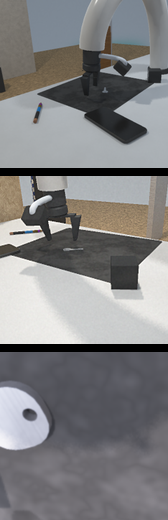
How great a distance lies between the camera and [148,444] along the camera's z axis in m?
0.113

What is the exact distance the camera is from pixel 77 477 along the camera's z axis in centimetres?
12.5

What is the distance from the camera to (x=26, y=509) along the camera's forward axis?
13.7cm

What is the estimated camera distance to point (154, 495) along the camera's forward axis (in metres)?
0.124

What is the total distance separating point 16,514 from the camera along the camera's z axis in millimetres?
140

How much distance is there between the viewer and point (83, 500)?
0.130 meters

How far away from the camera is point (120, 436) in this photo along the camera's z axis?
113mm

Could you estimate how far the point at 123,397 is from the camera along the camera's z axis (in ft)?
0.347
